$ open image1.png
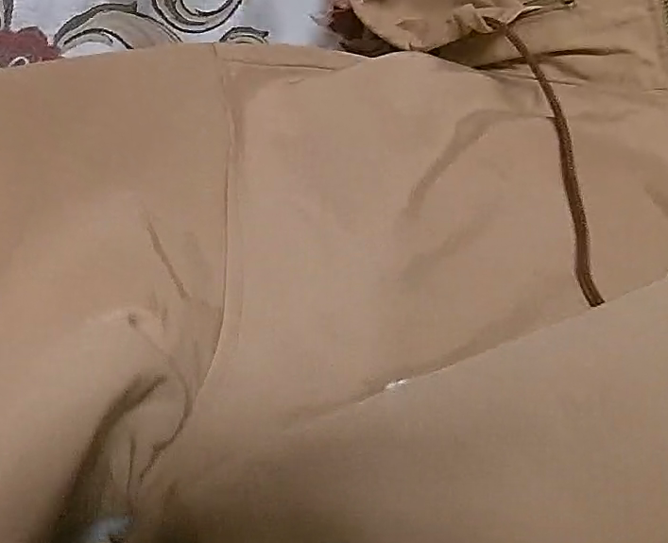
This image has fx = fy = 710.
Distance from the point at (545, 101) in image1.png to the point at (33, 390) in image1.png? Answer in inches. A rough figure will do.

Just about 10 inches.

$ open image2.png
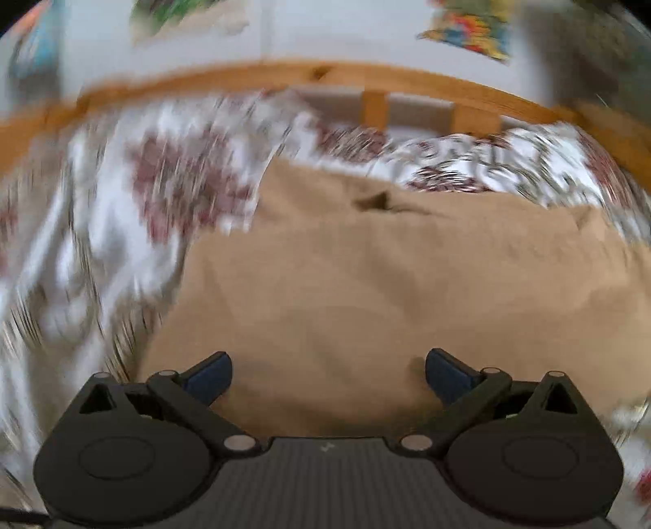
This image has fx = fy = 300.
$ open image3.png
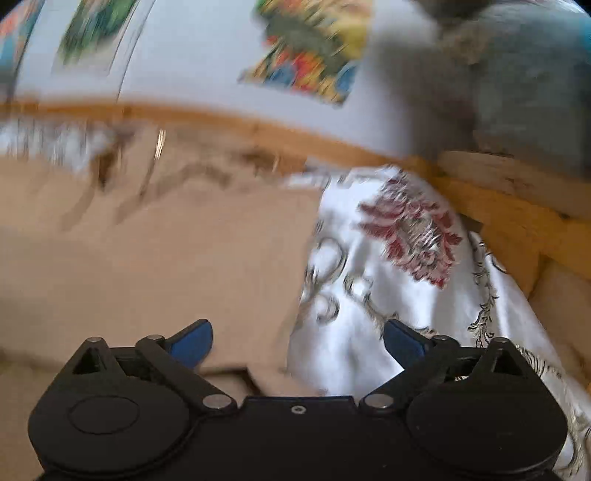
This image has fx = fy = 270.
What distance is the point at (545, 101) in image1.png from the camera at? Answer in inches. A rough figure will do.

Approximately 13 inches.

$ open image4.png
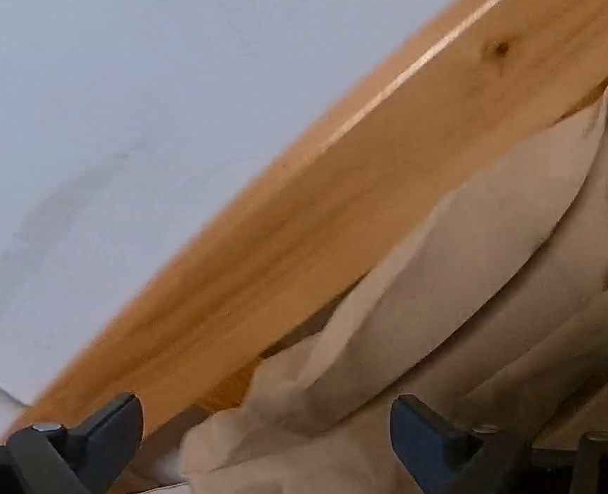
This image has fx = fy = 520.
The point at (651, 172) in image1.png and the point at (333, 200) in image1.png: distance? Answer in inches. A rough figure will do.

approx 6 inches

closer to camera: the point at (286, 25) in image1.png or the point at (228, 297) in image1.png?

The nearer one is the point at (228, 297) in image1.png.

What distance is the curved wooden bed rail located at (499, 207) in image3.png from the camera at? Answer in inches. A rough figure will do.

About 12 inches.

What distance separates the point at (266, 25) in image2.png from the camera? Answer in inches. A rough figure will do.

That's 16 inches.

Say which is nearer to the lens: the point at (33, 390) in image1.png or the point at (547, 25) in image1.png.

Should be the point at (33, 390) in image1.png.

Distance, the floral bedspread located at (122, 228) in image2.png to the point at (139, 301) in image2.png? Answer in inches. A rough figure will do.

It comes to 3 inches.

